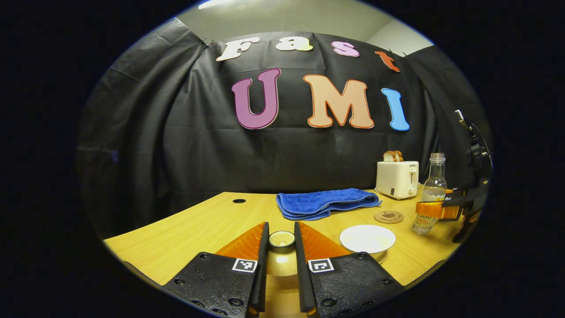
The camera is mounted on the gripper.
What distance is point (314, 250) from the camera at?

Around 3.4in

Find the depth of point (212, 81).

Around 24.5in

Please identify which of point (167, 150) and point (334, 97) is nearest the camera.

Point (167, 150)

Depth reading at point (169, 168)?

Around 19.2in

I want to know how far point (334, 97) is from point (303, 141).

Around 11.3in

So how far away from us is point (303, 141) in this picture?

Around 24.4in

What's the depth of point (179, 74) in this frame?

Around 18.5in

